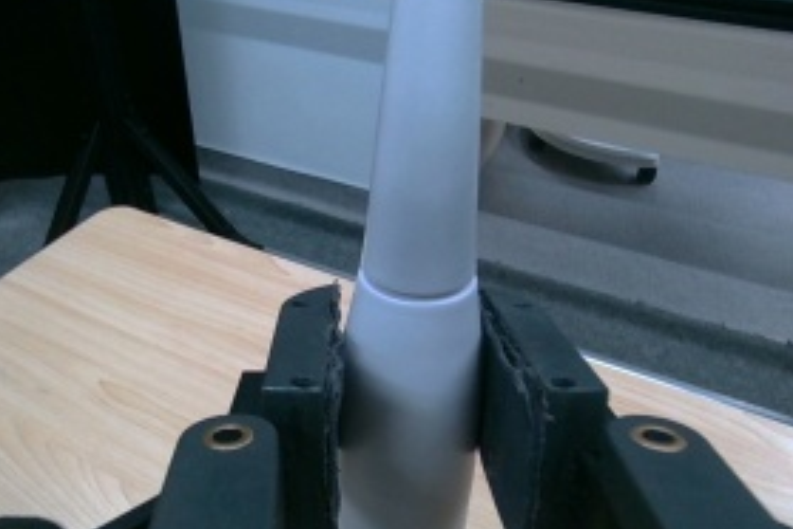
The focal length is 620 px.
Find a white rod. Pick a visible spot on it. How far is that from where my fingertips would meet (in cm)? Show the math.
Where the fingertips would meet: at (400, 334), depth ≈ 11.2 cm
White rod: at (407, 419), depth ≈ 9.0 cm
Ahead = object depth - fingertip depth = 9.0 - 11.2 = -2.2 cm
Right of the fingertips ≈ -0.1 cm
Down from the fingertips ≈ 1.1 cm
Straight-line distance = sqrt(ahead^2 + right^2 + down^2) = sqrt((-2.2)^2 + (-0.1)^2 + 1.1^2) = 2.5 cm
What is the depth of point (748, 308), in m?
1.360
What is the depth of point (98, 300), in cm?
50.1
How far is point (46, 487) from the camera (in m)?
0.373
